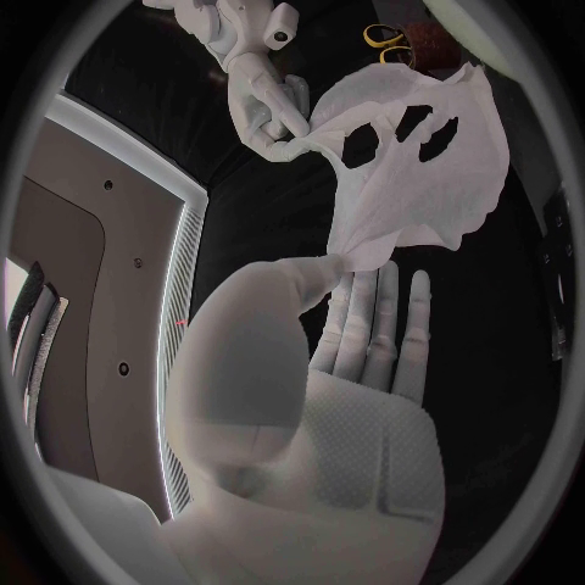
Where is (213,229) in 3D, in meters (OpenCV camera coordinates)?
(-0.595, -0.384, 1.117)

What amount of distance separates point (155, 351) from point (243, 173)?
117.3cm

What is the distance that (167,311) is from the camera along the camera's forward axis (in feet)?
3.275

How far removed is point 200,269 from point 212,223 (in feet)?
0.990

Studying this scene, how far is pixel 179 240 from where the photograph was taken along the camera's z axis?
1.097 m

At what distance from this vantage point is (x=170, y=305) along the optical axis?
1.010 metres

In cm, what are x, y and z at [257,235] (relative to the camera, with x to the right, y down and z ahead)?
(-18.4, -23.7, 81.1)

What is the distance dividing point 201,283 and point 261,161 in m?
0.775

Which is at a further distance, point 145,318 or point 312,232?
point 145,318

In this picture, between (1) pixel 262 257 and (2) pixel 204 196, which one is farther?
(2) pixel 204 196

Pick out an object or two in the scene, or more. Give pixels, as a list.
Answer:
- mask [411,188]

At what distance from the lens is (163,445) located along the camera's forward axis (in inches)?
29.20

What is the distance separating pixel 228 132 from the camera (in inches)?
35.60

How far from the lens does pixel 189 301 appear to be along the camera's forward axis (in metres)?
1.138

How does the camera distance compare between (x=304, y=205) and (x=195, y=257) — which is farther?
(x=195, y=257)

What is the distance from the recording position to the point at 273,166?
33.55 inches

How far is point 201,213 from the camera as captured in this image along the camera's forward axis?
1.270 m

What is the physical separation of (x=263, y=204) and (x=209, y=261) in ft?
1.731
